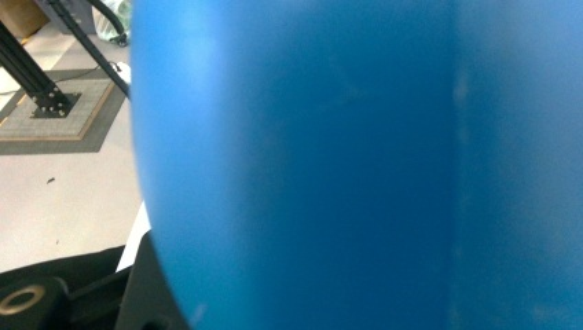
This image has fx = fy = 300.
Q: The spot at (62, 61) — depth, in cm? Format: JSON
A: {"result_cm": 180.0}
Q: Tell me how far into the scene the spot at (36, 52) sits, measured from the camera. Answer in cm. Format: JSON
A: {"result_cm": 186.1}
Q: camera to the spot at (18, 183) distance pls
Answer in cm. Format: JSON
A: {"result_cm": 124.6}
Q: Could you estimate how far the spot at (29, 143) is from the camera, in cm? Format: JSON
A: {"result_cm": 138.5}
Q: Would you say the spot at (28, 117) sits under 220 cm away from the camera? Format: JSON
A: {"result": true}
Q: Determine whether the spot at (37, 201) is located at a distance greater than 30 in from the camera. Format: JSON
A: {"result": true}
